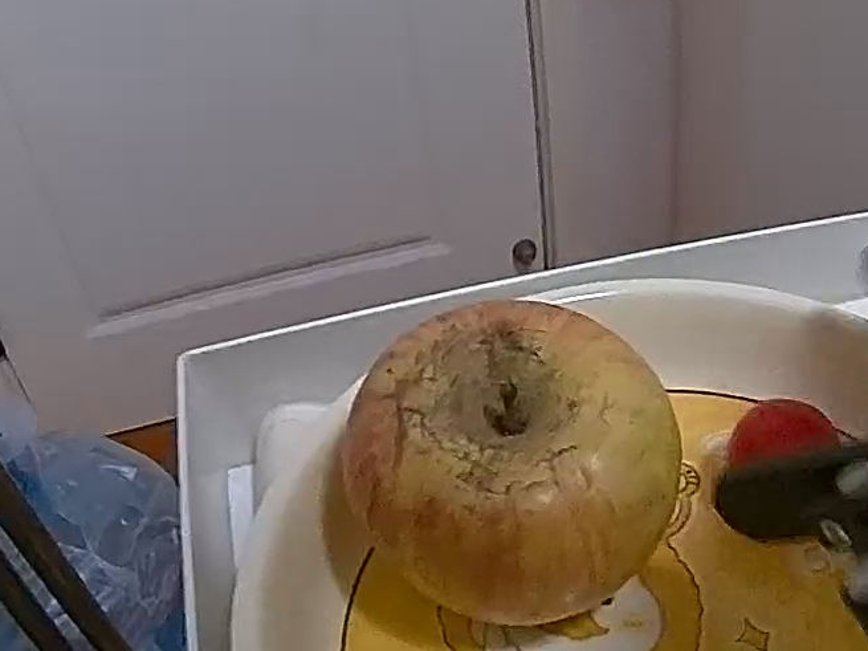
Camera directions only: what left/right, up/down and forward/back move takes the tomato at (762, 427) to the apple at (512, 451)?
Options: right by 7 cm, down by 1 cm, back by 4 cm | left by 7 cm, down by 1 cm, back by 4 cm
left by 7 cm, down by 1 cm, back by 4 cm
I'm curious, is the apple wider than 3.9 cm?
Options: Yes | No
Yes
